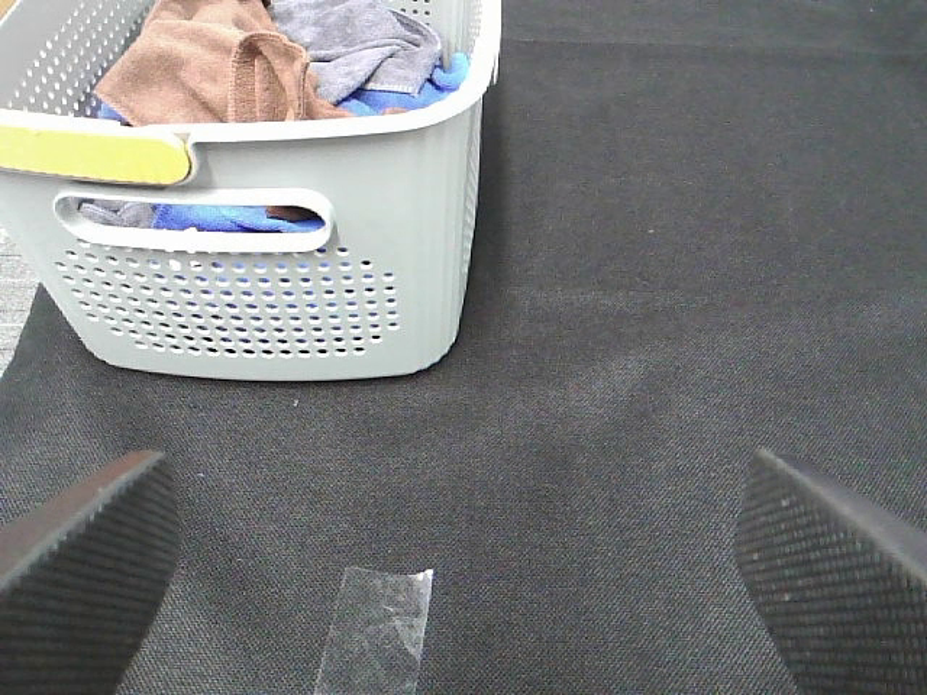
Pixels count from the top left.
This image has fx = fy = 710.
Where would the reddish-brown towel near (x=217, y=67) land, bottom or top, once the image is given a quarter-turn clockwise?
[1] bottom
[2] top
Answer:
[2] top
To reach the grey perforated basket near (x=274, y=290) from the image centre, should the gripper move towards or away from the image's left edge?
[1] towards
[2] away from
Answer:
[1] towards
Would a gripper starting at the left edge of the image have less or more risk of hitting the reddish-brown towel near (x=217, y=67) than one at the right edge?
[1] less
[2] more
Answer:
[2] more
